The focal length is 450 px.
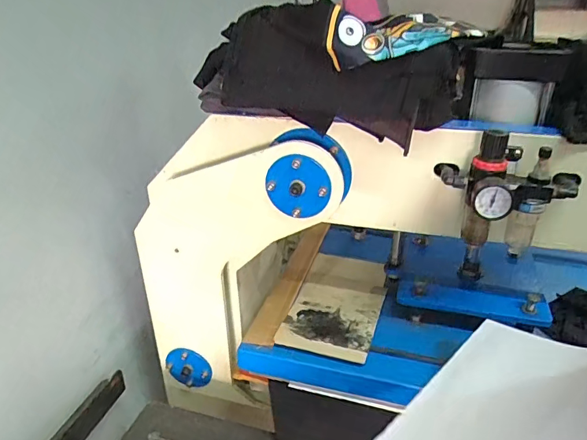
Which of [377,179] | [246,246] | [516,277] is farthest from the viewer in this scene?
[516,277]

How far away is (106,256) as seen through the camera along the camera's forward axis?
0.769 metres

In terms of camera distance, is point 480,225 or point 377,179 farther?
point 377,179

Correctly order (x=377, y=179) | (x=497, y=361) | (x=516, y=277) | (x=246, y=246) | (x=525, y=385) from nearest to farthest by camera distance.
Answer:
1. (x=525, y=385)
2. (x=497, y=361)
3. (x=377, y=179)
4. (x=246, y=246)
5. (x=516, y=277)

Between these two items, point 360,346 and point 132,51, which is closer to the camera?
point 360,346

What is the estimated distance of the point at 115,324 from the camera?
803mm

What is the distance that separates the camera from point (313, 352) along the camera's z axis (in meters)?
0.621

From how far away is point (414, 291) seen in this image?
2.172ft

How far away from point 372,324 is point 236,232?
0.246 meters

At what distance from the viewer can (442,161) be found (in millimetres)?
542

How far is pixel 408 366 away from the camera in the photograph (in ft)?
1.975

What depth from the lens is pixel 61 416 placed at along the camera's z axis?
679mm

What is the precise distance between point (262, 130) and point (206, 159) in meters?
0.107

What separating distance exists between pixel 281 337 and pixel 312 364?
58 mm

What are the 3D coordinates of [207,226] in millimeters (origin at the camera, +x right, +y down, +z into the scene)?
(-120, 10, 642)

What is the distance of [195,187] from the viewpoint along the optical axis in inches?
23.74

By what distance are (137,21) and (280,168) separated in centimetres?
38.1

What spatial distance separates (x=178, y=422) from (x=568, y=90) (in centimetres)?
68.8

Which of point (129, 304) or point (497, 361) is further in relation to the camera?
point (129, 304)

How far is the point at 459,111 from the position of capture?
56.3 centimetres

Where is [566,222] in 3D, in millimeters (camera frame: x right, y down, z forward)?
(325, 3, 528)

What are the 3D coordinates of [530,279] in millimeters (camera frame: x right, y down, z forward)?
(389, 98, 729)

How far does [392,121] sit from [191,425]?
20.61 inches
